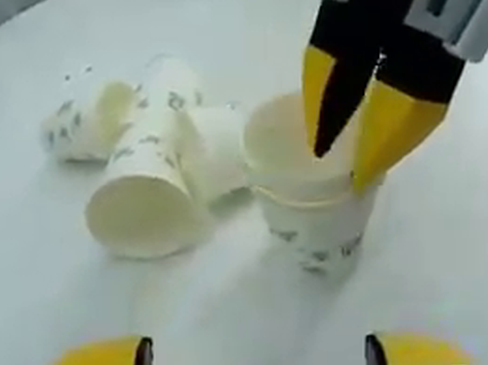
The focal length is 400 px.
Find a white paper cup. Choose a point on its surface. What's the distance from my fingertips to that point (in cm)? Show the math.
Where the fingertips would meet: at (246, 305), depth ≈ 12.4 cm
White paper cup: at (214, 163), depth ≈ 25.9 cm
Forward = object depth − fingertip depth = 25.9 − 12.4 = 13.5 cm
Right of the fingertips ≈ -2.4 cm
Down from the fingertips ≈ -4.3 cm
Straight-line distance = √(forward² + right² + down²) = √(13.5² + (-2.4)² + (-4.3)²) = 14.4 cm
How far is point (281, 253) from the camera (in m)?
0.26
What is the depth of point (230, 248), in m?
0.27
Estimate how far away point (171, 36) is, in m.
0.56
